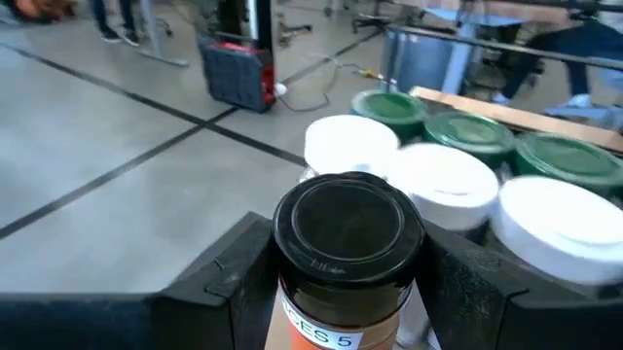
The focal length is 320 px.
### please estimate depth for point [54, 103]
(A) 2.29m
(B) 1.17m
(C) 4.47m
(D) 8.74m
(A)

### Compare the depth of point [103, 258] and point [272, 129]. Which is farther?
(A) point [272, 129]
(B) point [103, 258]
(A)

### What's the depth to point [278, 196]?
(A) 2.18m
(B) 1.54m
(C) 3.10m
(B)

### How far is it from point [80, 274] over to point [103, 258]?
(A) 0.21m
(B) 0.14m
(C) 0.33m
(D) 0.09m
(D)

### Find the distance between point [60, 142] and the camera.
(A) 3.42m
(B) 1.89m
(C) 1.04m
(B)

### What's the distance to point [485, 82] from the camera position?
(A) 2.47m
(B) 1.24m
(A)

